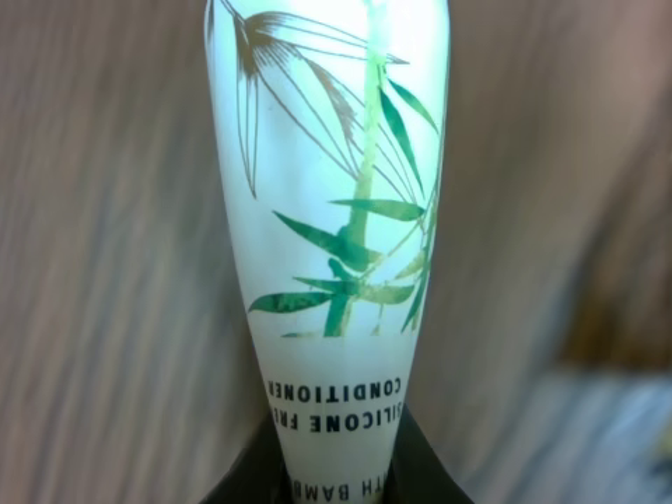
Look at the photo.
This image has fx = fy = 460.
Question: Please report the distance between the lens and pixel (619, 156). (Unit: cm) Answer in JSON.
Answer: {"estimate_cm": 11.2}

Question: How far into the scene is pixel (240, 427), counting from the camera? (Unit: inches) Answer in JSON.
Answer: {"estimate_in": 5.0}

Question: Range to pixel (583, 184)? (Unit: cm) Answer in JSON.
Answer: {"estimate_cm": 11.4}

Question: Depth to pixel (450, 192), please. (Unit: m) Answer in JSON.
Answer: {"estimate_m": 0.116}

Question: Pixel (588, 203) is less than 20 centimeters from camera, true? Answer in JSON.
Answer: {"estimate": true}

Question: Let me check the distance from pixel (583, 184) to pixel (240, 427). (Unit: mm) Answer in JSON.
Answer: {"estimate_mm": 111}

